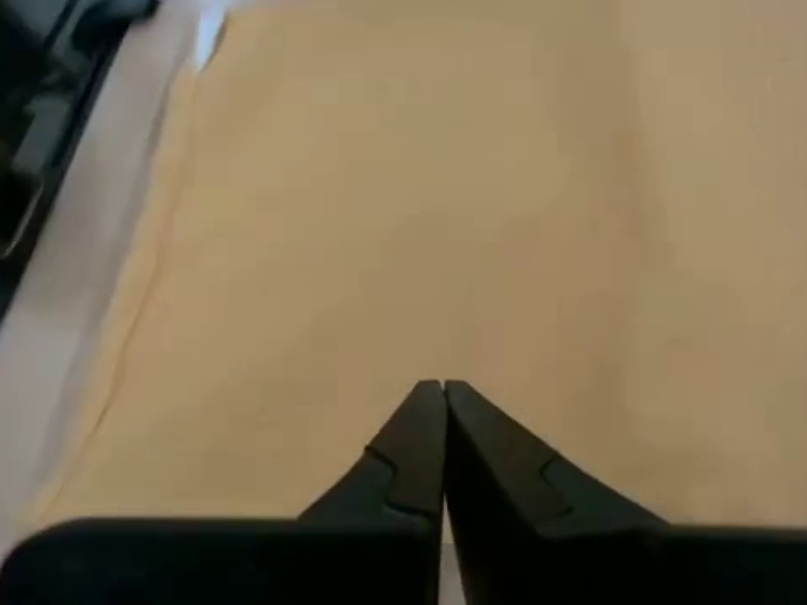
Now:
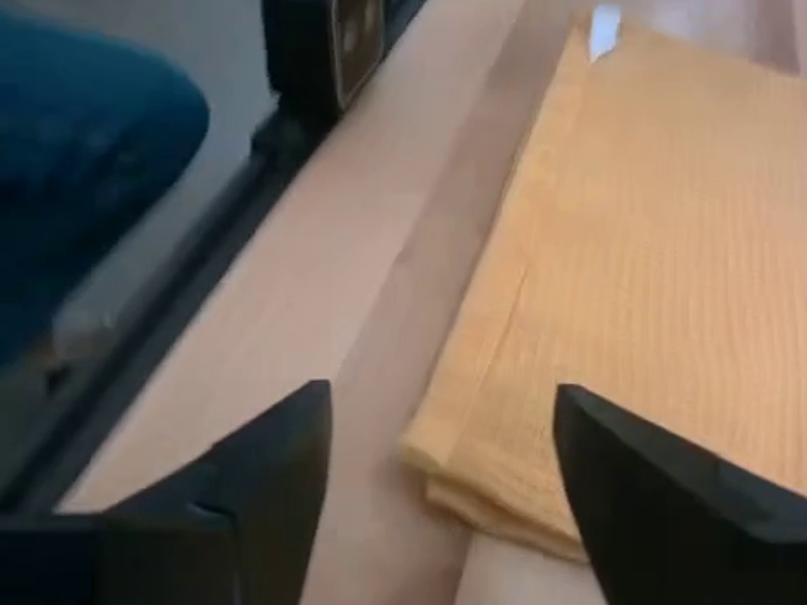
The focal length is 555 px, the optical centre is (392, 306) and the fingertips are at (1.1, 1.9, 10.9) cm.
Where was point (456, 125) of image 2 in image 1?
[116, 213]
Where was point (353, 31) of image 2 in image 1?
out of view
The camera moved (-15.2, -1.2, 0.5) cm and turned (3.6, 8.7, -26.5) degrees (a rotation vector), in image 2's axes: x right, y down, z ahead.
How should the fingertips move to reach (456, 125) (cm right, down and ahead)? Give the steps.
Match in image 1: (116, 213)
Lens distortion: small
Without the rotation = (116, 213) rotated by (-3.6, -8.7, 26.5) degrees = (81, 101)
Disparity in x = 81 − 456 = -375 px
Pixels from centre = 81 − 392 = -311 px
Depth = (focal length × move right − pixels from centre × move ahead) ÷ disparity = (555 × (-15.2) − (-311) × 0.5) ÷ (-375) = (-8436 − (-155.5)) ÷ (-375) = -8280.5 ÷ (-375) = 22.1 cm
Right of the camera = (x − centre x) × depth ÷ focal length = (456 − 392) × 22.1 ÷ 555 = 2.5 cm
Down from the camera = (y − centre y) × depth ÷ focal length = (125 − 306) × 22.1 ÷ 555 = -7.2 cm
Offset = (right, down, depth) − fingertips = (2.5, -7.2, 22.1) − (1.1, 1.9, 10.9) = (1.4, -9.1, 11.2) cm
Between the fingers? no
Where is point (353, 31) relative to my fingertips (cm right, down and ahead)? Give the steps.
Match in image 1: out of view, so can't triangulate
Estimated depth ≈ 19.5 cm
Right of the camera = (x − centre x) × depth ÷ focal length = (353 − 392) × 19.5 ÷ 555 = -1.4 cm
Down from the camera = (y − centre y) × depth ÷ focal length = (31 − 306) × 19.5 ÷ 555 = -9.7 cm
Offset = (right, down, depth) − fingertips = (-1.4, -9.7, 19.5) − (1.1, 1.9, 10.9) = (-2.5, -11.6, 8.6) cm
Between the fingers? no
